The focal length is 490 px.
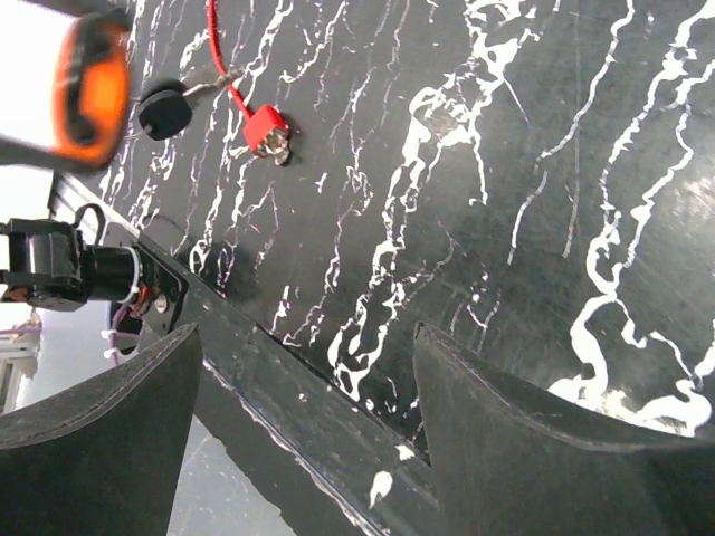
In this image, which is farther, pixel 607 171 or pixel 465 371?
pixel 607 171

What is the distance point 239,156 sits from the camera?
0.443 m

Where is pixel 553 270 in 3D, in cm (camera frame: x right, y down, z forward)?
(10.4, 0.2, 26.9)

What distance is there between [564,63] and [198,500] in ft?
1.516

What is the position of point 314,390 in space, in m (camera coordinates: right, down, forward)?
(-0.034, 0.094, 0.370)

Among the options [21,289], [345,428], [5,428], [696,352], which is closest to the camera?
[5,428]

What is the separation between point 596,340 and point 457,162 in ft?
0.424

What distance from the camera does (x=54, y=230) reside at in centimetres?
43.8

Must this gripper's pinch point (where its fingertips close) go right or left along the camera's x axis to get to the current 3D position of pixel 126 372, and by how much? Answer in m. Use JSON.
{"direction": "left", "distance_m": 0.027}

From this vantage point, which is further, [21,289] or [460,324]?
[21,289]

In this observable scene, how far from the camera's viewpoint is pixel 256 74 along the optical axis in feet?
1.430

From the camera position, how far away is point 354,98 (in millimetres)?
363

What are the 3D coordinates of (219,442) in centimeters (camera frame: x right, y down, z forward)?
(-12.7, 16.1, 43.3)

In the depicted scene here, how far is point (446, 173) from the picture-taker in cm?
31.2

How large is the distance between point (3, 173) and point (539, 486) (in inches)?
32.87

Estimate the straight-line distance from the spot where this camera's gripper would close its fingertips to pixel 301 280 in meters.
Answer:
0.238

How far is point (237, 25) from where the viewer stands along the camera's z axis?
0.460 meters

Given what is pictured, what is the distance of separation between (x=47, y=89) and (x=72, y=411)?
10.2 centimetres

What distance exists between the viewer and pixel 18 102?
127 mm

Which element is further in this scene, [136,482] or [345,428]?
[345,428]

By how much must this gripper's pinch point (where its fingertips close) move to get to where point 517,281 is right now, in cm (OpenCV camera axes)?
(11.1, -1.1, 13.3)

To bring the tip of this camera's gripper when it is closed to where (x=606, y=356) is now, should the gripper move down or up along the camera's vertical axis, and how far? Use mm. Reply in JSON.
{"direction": "down", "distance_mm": 25}

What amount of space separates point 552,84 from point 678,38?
2.22 inches

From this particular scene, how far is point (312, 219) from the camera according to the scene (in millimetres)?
382

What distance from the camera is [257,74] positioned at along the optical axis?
0.436 metres

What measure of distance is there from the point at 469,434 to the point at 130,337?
0.541 m

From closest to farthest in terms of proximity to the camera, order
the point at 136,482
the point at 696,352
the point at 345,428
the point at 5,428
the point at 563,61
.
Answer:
the point at 5,428, the point at 136,482, the point at 696,352, the point at 563,61, the point at 345,428
